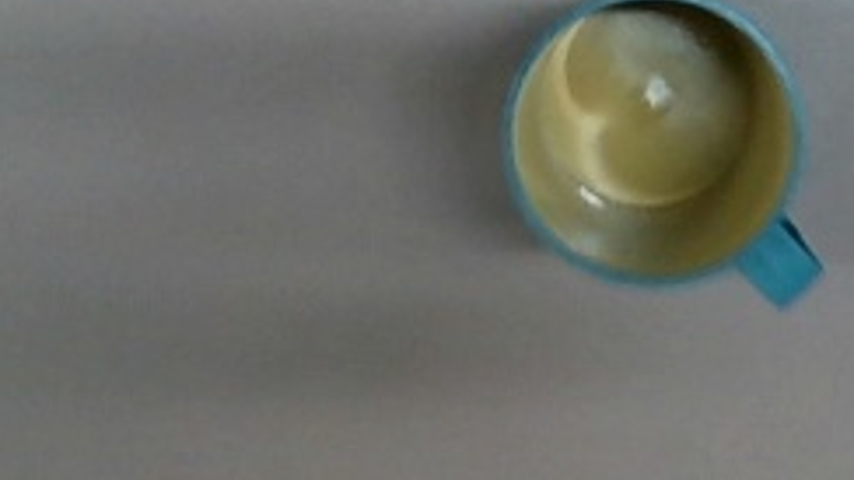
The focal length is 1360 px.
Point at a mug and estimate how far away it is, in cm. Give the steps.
Position in the image: (652, 131)
Opposite edges: (505, 147), (803, 147)
Size in the image = 803 - 505 = 298 px
True size: about 9.5 cm
Depth = focal length * true size / size in the image = 1360 * 9.5 / 298 = 43.4 cm
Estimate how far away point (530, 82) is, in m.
0.445
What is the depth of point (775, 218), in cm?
42.6
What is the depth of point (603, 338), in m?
0.478
